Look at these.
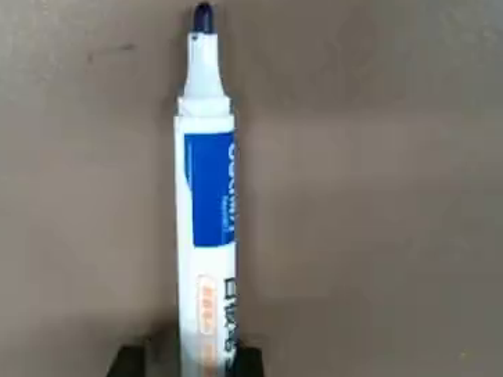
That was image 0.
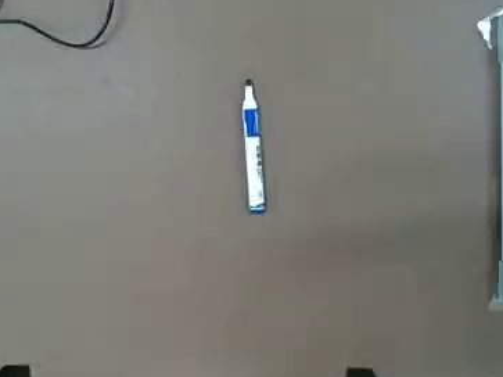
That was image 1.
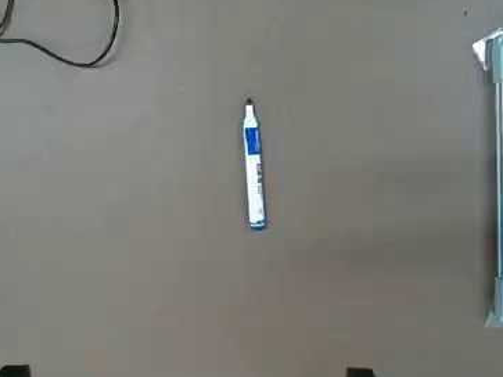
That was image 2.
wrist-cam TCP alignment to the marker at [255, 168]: 3.8 cm right, 3.4 cm up
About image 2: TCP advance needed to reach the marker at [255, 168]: 41.2 cm
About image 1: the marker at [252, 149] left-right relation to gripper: Right
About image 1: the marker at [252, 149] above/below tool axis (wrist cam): 5.4 cm up
